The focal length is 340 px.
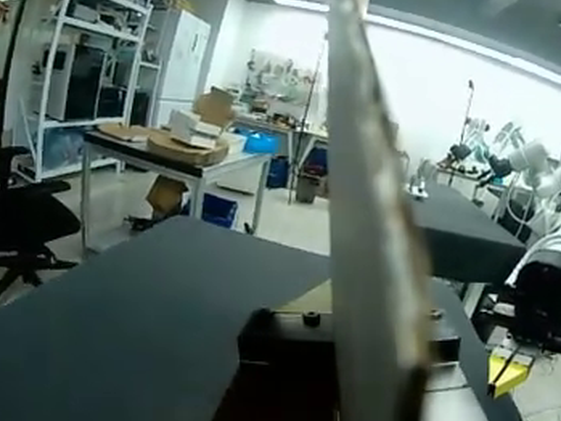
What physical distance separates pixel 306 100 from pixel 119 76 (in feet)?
8.529

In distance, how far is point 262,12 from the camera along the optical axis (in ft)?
14.641

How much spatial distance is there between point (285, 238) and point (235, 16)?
3.400m

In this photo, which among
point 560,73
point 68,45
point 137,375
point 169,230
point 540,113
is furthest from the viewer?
point 540,113

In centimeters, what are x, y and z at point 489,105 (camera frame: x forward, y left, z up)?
(403.7, -298.5, 147.4)

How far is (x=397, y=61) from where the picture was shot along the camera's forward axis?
4.221 metres

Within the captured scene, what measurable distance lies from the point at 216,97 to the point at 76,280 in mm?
1253

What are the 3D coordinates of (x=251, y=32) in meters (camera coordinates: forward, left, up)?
(4.569, 0.524, 2.608)

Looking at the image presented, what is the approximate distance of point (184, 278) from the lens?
575mm

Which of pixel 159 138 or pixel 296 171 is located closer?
pixel 159 138

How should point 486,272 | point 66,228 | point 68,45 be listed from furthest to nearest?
point 68,45
point 66,228
point 486,272

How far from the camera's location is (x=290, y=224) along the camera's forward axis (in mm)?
3195

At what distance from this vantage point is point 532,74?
12.312 feet

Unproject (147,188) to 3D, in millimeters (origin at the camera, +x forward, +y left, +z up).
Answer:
(3191, 1334, 175)

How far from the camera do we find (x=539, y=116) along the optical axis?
387.3cm

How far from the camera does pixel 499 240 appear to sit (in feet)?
3.593

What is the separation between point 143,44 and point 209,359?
3774 mm

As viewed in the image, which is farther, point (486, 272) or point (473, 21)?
point (473, 21)

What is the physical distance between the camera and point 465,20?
137.61 inches

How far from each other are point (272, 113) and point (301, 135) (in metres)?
0.772

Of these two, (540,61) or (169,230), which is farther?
(540,61)

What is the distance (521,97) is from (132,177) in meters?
5.320

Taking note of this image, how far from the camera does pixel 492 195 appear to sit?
11.919ft
